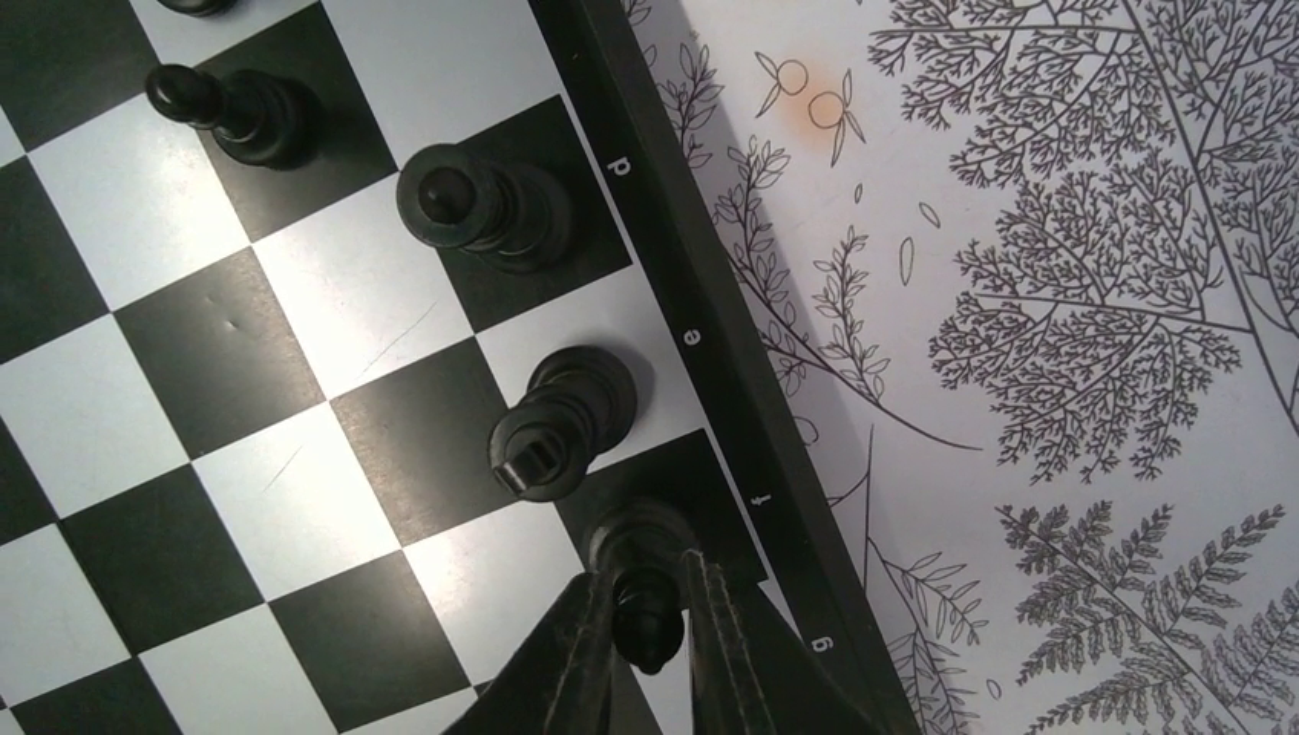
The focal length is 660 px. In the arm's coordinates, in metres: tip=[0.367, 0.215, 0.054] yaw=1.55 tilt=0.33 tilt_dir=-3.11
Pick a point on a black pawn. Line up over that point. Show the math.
Black pawn: at (245, 106)
Spot straight below the gripper: (665, 607)
Offset right in the picture ~ -0.067 m
Offset up in the picture ~ 0.077 m
Picture right, in the arm's axes = (cos(yaw), sin(yaw)) = (cos(1.55), sin(1.55)) = (0.021, 1.000)
Picture up, in the arm's axes = (-sin(yaw), cos(yaw)) = (-1.000, 0.021)
Move = offset right * picture right + offset up * picture up = -0.067 * (0.021, 1.000) + 0.077 * (-1.000, 0.021) = (-0.078, -0.065) m
New position = tip + move = (0.367, 0.215) + (-0.078, -0.065) = (0.289, 0.150) m
Length of the move = sqrt((-0.078)**2 + (-0.065)**2) = 0.102 m
Lined up before moving (within 0.02 m)? 0.102 >= 0.02, so no
